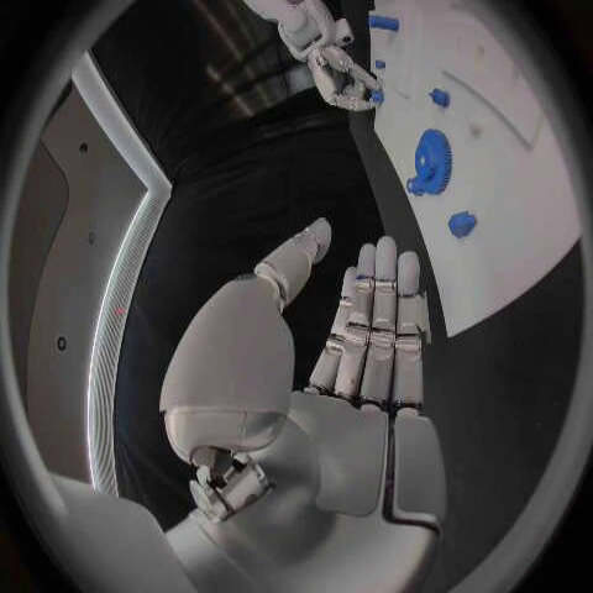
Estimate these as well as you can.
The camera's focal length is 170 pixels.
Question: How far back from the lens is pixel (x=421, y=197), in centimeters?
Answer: Around 17.8 cm.

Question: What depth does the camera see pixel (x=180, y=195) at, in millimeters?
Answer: Around 1442 mm.

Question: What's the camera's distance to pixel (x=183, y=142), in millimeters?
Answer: Maybe 1130 mm.

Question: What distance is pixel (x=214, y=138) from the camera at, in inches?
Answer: It's roughly 47.2 in from the lens.

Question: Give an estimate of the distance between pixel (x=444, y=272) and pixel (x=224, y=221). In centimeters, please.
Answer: It comes to 121.9 cm.

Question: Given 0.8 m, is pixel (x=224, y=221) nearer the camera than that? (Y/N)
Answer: N

